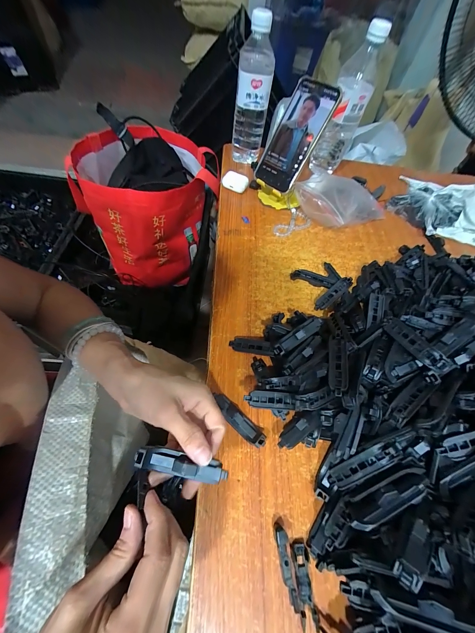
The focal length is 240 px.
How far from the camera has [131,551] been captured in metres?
0.160

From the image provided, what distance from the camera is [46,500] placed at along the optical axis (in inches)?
9.42

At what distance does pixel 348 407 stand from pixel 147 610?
8.00 inches

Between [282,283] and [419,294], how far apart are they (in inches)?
7.22

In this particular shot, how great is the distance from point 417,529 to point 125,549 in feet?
0.688

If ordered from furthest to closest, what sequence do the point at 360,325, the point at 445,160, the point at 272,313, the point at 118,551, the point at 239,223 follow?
1. the point at 445,160
2. the point at 239,223
3. the point at 272,313
4. the point at 360,325
5. the point at 118,551

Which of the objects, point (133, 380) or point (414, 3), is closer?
point (133, 380)

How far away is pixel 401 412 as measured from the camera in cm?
22.2

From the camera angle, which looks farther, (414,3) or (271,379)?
(414,3)

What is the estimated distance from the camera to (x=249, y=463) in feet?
0.831

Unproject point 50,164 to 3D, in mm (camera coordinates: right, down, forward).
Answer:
(-1169, -951, 1488)

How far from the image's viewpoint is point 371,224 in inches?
19.33

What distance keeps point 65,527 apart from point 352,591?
0.268 metres

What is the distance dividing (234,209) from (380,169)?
0.430 metres

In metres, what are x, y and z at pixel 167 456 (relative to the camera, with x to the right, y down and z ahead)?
(-0.059, 0.117, 0.200)

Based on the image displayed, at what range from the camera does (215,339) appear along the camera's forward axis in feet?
1.048

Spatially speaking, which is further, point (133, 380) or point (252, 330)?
point (252, 330)

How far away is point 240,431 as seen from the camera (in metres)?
0.262

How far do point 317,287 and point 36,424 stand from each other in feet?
1.389

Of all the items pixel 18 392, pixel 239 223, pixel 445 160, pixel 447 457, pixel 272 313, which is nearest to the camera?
pixel 447 457

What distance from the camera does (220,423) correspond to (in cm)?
21.9

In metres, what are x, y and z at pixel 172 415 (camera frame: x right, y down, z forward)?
(-0.053, 0.081, 0.195)

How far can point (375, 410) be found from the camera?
0.228 metres
